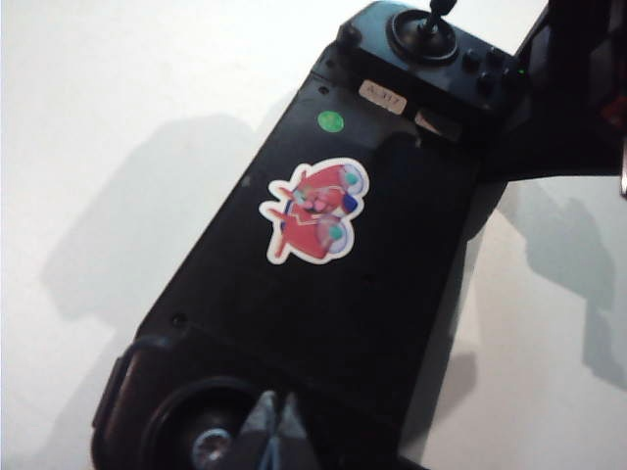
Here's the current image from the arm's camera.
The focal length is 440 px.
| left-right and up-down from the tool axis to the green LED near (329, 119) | Right by 1 centimeter; up by 4 centimeters |
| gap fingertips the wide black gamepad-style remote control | 4 centimeters |
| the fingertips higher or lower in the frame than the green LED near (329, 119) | Lower |
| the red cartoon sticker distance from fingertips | 7 centimeters |
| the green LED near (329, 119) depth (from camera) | 17 centimeters |
